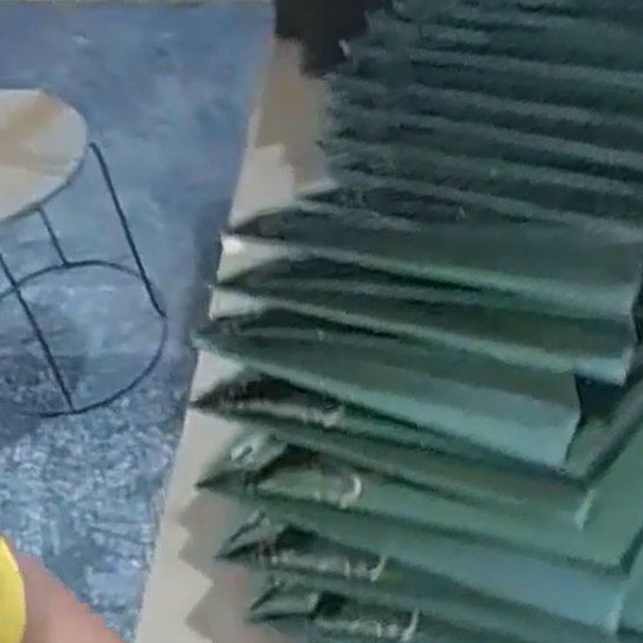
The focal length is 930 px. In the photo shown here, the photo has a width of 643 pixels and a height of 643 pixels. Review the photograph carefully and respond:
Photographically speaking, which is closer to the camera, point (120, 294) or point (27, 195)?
point (27, 195)

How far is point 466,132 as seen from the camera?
0.615 m

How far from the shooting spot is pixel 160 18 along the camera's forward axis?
192.2 centimetres

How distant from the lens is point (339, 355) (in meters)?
0.544

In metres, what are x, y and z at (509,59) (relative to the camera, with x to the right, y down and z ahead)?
(0.128, -0.178, 0.638)

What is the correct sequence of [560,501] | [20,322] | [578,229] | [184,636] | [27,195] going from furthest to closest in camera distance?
[20,322], [27,195], [184,636], [578,229], [560,501]

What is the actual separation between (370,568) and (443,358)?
0.125m

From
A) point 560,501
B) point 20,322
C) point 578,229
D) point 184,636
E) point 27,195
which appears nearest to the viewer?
point 560,501

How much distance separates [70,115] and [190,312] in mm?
383

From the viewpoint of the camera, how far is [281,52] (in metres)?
0.980

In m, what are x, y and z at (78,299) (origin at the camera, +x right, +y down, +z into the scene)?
(-0.421, -0.038, 1.633)

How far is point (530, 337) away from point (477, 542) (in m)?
0.114

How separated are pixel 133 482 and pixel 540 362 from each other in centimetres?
106.7

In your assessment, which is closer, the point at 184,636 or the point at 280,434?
the point at 280,434

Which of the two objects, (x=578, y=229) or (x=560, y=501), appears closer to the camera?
(x=560, y=501)

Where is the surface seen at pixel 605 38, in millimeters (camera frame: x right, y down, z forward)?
(191, -190, 629)

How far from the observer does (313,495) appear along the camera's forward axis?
0.534 meters

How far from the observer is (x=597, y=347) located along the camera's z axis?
49.1cm

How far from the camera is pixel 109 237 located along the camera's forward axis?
1.688 m

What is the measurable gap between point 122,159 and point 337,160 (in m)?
1.273

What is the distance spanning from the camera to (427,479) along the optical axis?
0.507 metres

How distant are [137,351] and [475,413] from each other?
3.705 feet

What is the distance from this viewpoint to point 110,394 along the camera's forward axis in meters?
1.559
